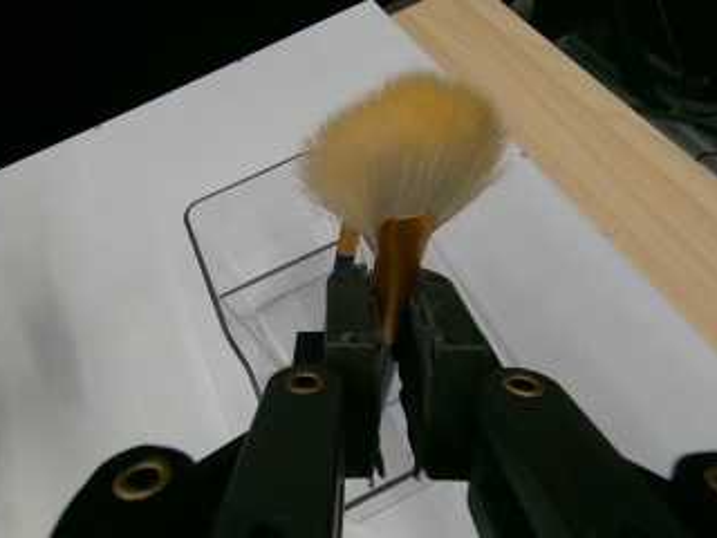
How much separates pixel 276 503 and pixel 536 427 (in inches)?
1.30

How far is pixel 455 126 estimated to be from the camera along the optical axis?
3.30 inches

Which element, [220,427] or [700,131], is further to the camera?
[700,131]

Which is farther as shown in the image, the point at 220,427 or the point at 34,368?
the point at 34,368

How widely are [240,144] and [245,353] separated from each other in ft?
0.702

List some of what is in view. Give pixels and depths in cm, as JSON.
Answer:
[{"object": "makeup brush", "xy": [406, 169], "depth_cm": 8.3}]

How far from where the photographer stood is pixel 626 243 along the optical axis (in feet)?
1.044

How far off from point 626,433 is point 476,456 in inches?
8.02

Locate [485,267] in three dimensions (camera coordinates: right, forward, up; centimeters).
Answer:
(7.4, 28.9, 0.1)

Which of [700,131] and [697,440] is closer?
[697,440]

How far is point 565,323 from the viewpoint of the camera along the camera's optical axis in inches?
10.56

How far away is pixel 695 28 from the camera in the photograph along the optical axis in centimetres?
117.3

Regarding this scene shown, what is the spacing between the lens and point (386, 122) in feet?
0.275

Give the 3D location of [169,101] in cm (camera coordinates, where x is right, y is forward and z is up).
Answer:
(-15.1, 38.0, 13.3)

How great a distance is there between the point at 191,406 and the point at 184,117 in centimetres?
22.4

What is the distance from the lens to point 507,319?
0.272m

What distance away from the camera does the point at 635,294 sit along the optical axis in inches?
10.79

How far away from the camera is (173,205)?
33.2cm
